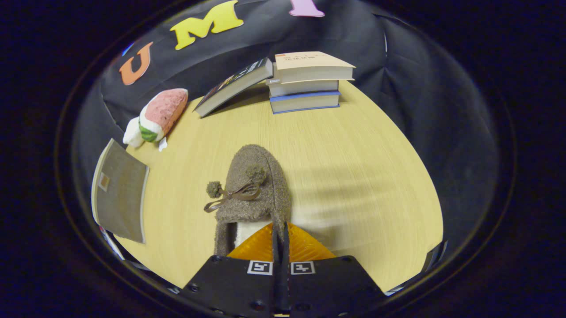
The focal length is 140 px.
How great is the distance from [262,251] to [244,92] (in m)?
0.496

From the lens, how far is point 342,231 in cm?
15.1

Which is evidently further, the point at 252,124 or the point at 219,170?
the point at 252,124

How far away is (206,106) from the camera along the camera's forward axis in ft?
1.088

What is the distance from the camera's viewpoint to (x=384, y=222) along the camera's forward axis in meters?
0.145

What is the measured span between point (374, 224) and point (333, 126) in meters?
0.219

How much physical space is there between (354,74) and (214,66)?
2.357ft

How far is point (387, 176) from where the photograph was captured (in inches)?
7.43

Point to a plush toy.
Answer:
(157,115)

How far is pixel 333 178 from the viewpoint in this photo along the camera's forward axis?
7.97 inches

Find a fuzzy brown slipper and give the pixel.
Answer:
(256, 185)

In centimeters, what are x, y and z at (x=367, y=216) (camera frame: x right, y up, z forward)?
(10.9, -8.6, 15.7)

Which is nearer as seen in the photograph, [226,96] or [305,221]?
[305,221]

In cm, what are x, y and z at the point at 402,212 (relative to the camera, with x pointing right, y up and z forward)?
(17.3, -8.8, 14.5)

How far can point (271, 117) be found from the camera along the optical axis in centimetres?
30.6

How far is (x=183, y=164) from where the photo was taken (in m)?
0.262

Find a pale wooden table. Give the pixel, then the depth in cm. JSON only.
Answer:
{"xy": [353, 176], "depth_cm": 19.9}

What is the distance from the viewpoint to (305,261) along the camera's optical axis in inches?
2.77

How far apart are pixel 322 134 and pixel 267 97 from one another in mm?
222

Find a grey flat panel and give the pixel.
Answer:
(119, 194)
